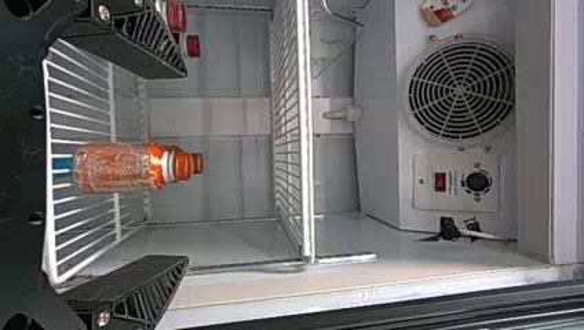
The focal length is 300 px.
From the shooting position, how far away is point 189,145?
0.67 metres

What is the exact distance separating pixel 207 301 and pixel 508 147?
47.3 centimetres

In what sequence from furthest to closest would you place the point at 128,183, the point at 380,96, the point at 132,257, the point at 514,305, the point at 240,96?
the point at 240,96 > the point at 380,96 > the point at 132,257 > the point at 128,183 > the point at 514,305

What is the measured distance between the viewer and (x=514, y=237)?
45.8 cm

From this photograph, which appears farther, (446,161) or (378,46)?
(378,46)

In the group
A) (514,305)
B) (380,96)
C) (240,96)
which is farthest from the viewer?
(240,96)

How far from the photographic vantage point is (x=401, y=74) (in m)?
0.53

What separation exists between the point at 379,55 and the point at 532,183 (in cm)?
34.3

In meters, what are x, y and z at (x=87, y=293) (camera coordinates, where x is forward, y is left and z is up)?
(0.116, 0.082, -0.051)

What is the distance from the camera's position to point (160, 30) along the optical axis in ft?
0.49

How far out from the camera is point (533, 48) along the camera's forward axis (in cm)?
38.2

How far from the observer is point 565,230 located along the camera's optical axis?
36.7 cm

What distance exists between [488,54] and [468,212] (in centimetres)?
25.2

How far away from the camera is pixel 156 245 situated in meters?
0.50

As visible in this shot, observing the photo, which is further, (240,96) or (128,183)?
(240,96)

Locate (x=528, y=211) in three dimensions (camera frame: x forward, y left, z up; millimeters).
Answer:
(396, -309, -64)

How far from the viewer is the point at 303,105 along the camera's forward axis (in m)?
0.35

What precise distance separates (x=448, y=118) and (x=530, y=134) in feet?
0.39

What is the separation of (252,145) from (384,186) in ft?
1.02

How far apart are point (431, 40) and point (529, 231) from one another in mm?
332

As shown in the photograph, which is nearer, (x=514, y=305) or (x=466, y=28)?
(x=514, y=305)

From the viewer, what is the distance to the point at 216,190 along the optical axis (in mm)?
692

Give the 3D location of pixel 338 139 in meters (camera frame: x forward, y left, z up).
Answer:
(0.728, -0.100, 0.059)
